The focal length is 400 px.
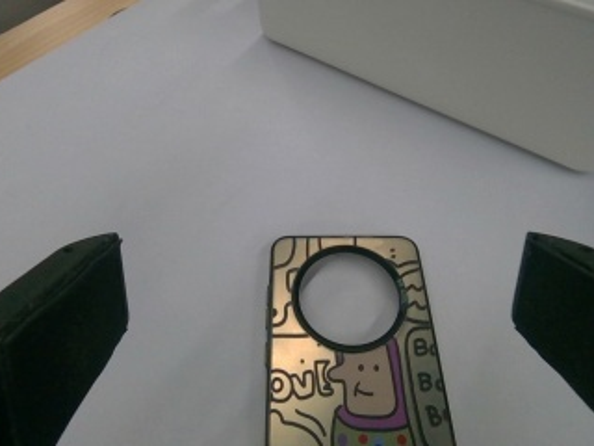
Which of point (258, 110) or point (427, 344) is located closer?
point (427, 344)

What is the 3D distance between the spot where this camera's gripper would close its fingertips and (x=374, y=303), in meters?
0.108

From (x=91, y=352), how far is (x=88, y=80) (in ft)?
0.950

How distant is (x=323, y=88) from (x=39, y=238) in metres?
0.212

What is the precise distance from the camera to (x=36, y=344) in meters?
0.059

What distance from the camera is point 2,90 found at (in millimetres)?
293

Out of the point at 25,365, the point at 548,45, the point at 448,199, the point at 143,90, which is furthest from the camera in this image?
the point at 143,90

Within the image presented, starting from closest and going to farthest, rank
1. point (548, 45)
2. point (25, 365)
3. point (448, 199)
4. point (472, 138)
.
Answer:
point (25, 365) → point (548, 45) → point (448, 199) → point (472, 138)

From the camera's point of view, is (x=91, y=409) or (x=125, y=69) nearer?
(x=91, y=409)

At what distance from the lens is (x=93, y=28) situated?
0.336 metres

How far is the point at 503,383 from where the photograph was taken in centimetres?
19.0

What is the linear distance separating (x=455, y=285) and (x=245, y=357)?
0.378 ft

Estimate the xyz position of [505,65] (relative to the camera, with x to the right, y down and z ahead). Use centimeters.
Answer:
(11.5, -8.6, 22.6)

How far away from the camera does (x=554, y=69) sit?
0.214 m

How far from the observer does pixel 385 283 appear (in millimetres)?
216

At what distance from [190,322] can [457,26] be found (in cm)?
21.5

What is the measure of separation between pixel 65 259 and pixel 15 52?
1.226 ft

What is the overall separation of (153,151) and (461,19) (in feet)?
0.653

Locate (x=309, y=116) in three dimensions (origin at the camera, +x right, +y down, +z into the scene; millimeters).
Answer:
(8, -74, 280)

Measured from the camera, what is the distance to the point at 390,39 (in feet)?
0.841

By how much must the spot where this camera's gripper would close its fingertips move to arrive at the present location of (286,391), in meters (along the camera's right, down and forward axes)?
(-0.008, 0.066, 0.063)

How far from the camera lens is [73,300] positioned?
6.8 centimetres

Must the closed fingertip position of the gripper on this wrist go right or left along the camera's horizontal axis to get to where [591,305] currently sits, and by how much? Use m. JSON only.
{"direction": "right", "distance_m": 0.048}

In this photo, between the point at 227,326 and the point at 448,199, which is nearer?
the point at 227,326

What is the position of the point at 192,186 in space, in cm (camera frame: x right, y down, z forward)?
(-6.5, -2.2, 24.8)

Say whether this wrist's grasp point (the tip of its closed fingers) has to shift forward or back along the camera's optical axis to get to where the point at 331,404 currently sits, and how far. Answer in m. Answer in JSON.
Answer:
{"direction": "forward", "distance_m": 0.060}

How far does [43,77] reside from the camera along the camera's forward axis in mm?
302
